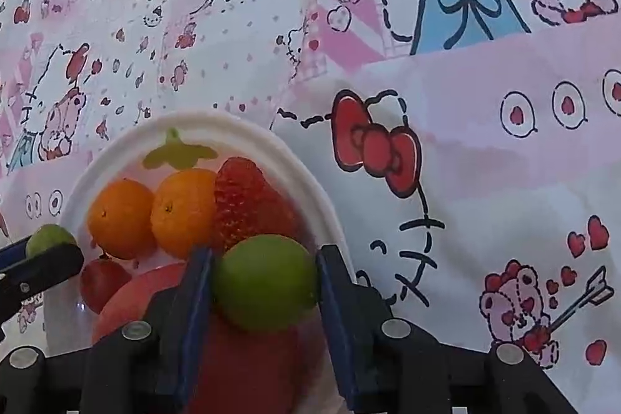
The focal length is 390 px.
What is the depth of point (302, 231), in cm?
15.5
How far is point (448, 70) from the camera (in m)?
0.135
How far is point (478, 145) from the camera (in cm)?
12.4
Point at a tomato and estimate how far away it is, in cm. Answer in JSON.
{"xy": [102, 276], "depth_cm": 19.5}
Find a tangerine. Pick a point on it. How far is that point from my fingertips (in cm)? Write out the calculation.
Where the fingertips would meet: at (265, 266), depth ≈ 12.9 cm
Tangerine: at (120, 211), depth ≈ 19.0 cm
Forward = object depth - fingertip depth = 19.0 - 12.9 = 6.1 cm
Right of the fingertips ≈ -7.5 cm
Down from the fingertips ≈ -1.0 cm
Distance = sqrt(forward^2 + right^2 + down^2) = sqrt(6.1^2 + (-7.5)^2 + (-1.0)^2) = 9.7 cm
